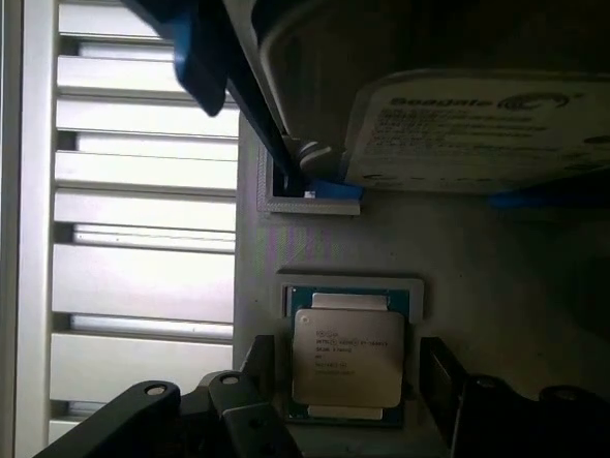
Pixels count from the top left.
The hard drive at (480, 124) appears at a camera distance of 6 centimeters.
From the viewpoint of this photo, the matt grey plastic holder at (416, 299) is 15 centimeters away.
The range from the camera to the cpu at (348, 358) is 15 centimeters.
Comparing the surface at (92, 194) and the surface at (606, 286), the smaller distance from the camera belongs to the surface at (606, 286).
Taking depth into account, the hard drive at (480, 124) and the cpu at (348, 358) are 11 centimeters apart.
